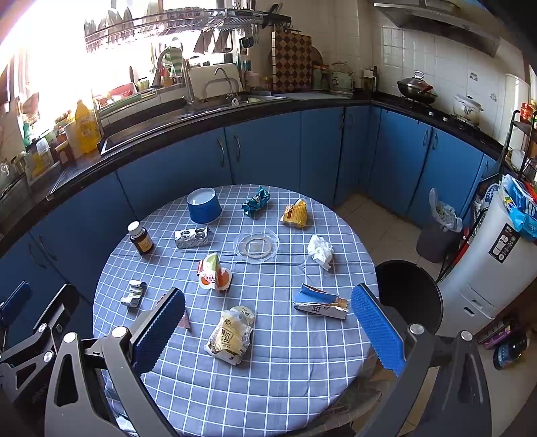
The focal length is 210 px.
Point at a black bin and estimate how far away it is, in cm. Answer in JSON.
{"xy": [407, 288], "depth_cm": 45.3}
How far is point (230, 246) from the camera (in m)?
0.416
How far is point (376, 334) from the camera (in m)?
0.078
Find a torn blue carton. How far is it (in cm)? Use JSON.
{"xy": [310, 299], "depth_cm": 31.4}
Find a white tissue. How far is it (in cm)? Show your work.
Position in the image: (321, 251)
Endpoints: (309, 240), (331, 260)
Size in the image = √((331 - 309)² + (260 - 240)²) = 30 px
True size ≈ 5.5 cm
Distance from the camera = focal length · true size / size in the image = 210 · 5.5 / 30 = 38.5 cm
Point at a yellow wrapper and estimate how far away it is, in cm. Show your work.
Position in the image: (295, 213)
Endpoints: (285, 208), (307, 215)
Size in the image = √((307 - 285)² + (215 - 208)²) = 23 px
True size ≈ 4.9 cm
Distance from the camera = focal length · true size / size in the image = 210 · 4.9 / 23 = 44.7 cm
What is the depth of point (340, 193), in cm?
139.7
